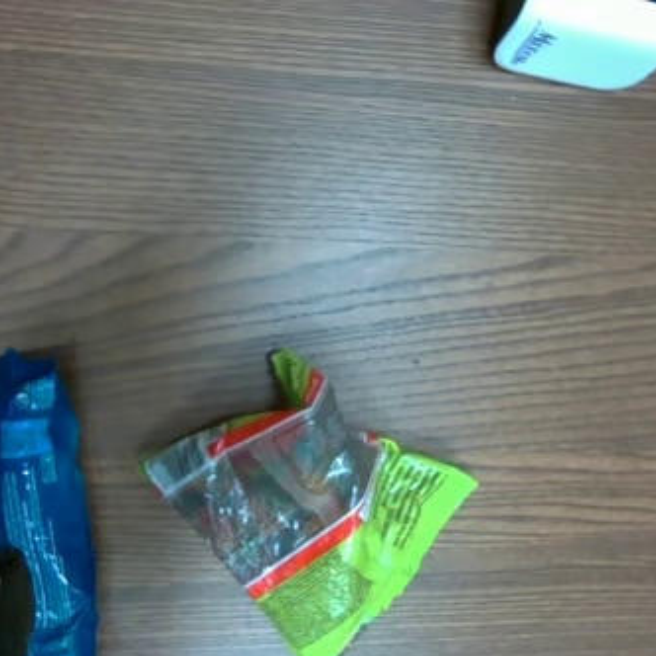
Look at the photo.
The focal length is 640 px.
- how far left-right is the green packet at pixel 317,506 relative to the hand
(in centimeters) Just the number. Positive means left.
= 2.2
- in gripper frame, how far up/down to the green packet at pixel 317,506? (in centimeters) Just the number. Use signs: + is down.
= 13.9
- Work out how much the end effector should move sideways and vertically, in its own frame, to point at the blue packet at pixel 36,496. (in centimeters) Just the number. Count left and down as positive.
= [15.4, 12.0]
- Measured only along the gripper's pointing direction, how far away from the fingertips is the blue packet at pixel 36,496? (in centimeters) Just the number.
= 17.1
